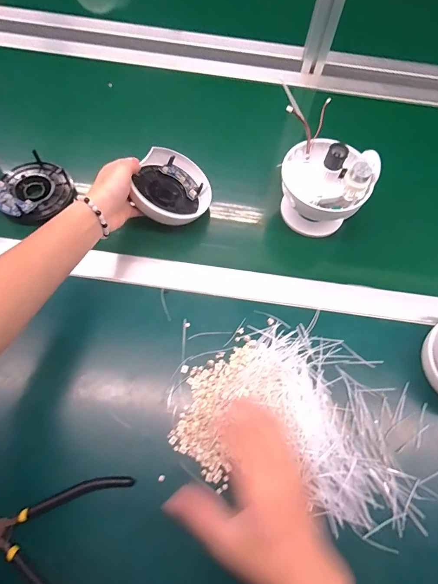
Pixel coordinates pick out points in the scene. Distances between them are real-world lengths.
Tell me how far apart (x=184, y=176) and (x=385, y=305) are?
33.2cm

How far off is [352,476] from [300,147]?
0.407 meters

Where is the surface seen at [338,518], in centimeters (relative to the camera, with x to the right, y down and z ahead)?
(12.1, 22.9, 33.1)

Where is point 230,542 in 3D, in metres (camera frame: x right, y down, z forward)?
(0.009, 0.180, 0.235)

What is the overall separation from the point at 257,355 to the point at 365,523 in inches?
7.83

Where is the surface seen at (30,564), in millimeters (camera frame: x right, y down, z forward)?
(-173, 251, 304)

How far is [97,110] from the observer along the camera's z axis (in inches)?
25.52

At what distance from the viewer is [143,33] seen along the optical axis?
2.146ft

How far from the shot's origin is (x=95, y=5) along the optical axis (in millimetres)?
935

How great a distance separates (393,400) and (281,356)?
13.8cm

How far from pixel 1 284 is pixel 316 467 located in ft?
1.159

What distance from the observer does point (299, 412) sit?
36.6 centimetres

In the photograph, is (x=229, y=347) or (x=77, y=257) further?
(x=229, y=347)

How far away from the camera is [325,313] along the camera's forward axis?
16.91 inches

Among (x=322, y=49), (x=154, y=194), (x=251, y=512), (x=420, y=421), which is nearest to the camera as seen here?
(x=251, y=512)

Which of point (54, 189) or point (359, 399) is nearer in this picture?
point (359, 399)

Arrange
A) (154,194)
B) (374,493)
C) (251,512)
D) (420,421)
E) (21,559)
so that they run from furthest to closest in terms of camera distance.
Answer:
1. (154,194)
2. (420,421)
3. (374,493)
4. (21,559)
5. (251,512)

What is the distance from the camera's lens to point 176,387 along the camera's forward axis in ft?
1.247

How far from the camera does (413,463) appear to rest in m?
0.359

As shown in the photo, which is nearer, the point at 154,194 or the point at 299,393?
the point at 299,393

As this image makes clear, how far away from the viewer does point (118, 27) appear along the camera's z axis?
0.646 meters

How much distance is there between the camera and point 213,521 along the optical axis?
244 mm
